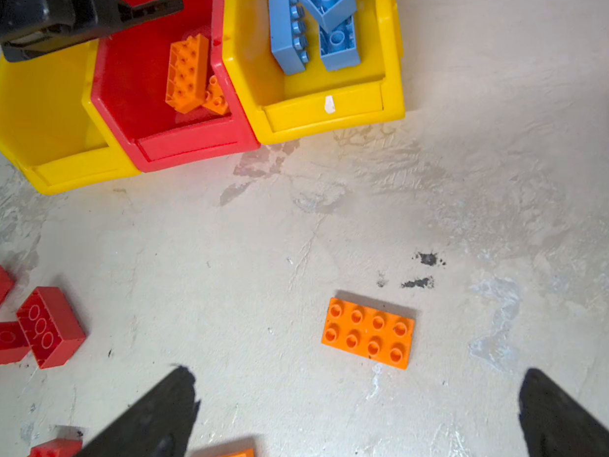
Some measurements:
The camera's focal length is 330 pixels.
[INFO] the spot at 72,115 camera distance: 39.6cm
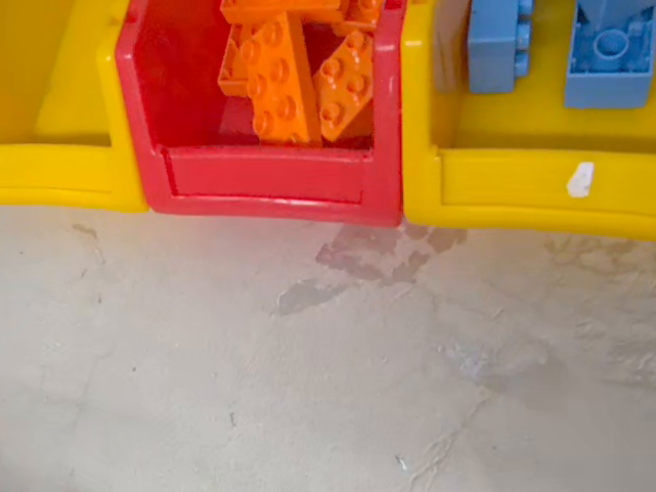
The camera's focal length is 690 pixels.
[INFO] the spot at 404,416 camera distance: 28.3cm
